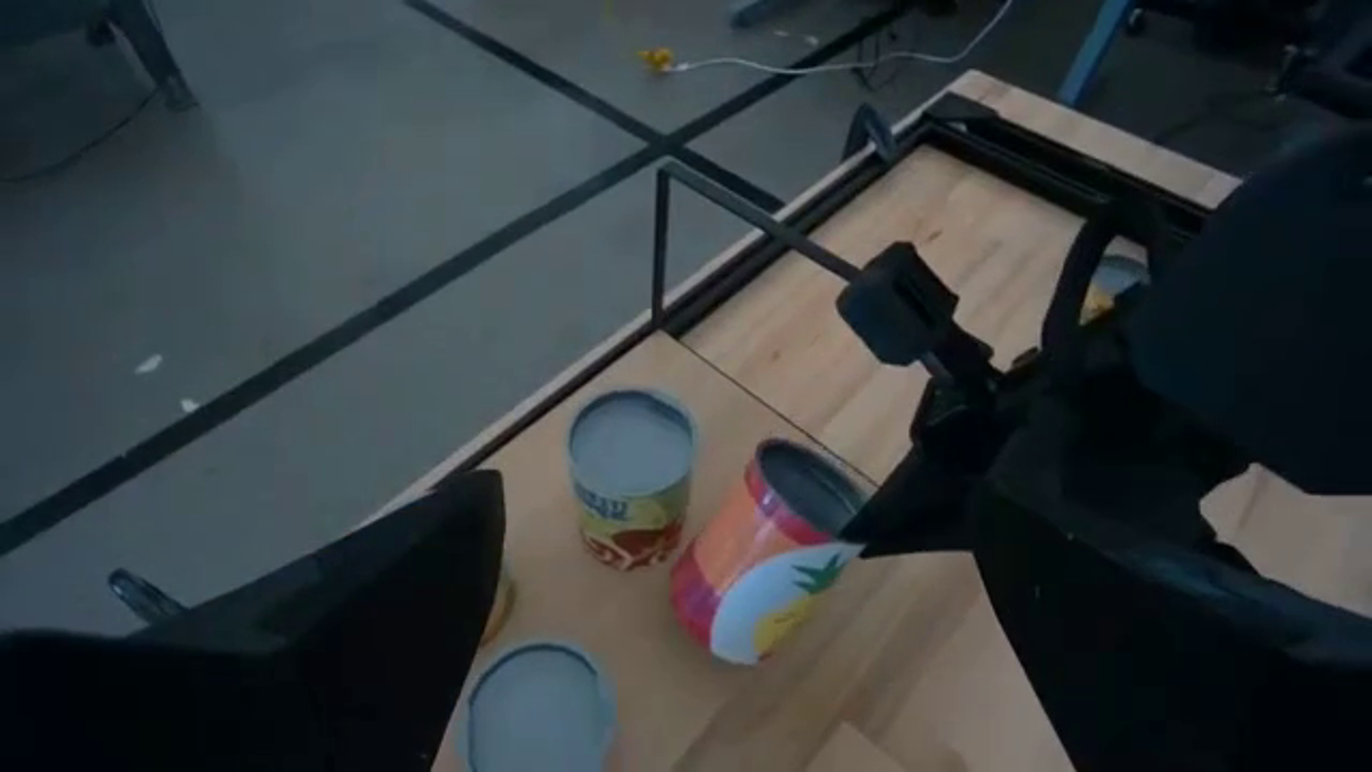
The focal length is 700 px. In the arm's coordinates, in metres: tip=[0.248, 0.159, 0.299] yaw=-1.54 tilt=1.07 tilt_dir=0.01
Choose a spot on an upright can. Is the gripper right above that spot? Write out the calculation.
Upright can: pixel (633, 483)
Where the gripper would land: below the picture
Offset right in the picture ≈ -0.031 m
Offset up in the picture ≈ 0.129 m
Picture right, in the arm's axes = (cos(yaw), sin(yaw)) = (cos(-1.54), sin(-1.54)) = (0.031, -1.000)
Picture up, in the arm's axes = (-sin(yaw), cos(yaw)) = (1.000, 0.031)
Move = offset right · picture right + offset up · picture up = -0.031 · (0.031, -1.000) + 0.129 · (1.000, 0.031) = (0.128, 0.035) m
New position = tip + move = (0.248, 0.159) + (0.128, 0.035) = (0.376, 0.194) m
Length of the move = √(0.128² + 0.035²) = 0.133 m
Lined up (within 0.02 m)? 0.133 ≥ 0.02, so no
